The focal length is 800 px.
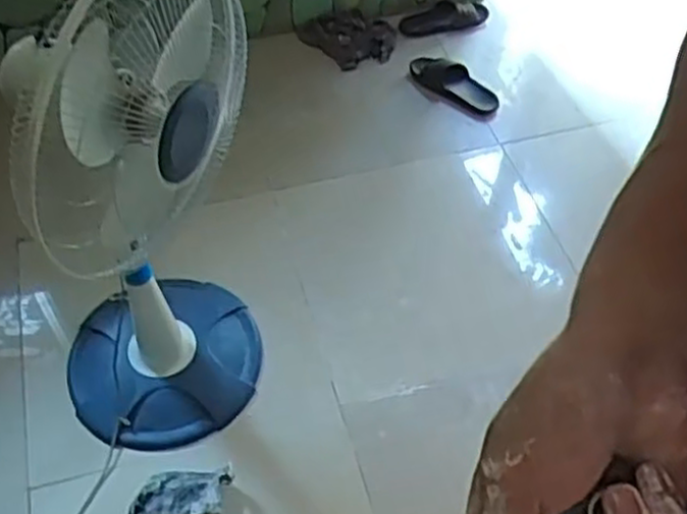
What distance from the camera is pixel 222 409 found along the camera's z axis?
5.323ft

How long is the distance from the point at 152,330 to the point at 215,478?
322mm

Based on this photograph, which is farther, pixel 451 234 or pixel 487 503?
pixel 451 234

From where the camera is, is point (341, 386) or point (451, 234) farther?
point (451, 234)

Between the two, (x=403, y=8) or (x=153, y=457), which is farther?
(x=403, y=8)

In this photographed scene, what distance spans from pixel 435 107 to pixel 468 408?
91.0cm

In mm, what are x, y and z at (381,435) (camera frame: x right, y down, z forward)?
(75, 351, 1579)

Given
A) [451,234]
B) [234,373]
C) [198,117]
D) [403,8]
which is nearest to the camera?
[198,117]

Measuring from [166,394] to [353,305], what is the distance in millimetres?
457

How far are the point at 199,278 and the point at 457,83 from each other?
2.989ft

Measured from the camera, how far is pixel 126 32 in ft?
2.846

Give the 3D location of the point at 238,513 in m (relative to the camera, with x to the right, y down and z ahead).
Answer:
(-0.194, 0.472, 1.474)

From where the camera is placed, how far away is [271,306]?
176.2 centimetres

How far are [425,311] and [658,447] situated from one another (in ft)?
4.907

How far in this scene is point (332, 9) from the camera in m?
2.225

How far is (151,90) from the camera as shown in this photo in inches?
38.15

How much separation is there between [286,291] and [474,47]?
1048 millimetres

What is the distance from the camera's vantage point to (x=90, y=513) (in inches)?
55.68

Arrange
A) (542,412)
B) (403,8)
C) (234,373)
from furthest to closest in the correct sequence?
(403,8), (234,373), (542,412)

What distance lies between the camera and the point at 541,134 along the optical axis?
7.137 ft

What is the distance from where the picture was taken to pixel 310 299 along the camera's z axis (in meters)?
1.793

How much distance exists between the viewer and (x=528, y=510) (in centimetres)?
30.9

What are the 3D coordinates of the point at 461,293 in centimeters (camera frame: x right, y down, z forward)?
(27.2, 8.4, 184.9)
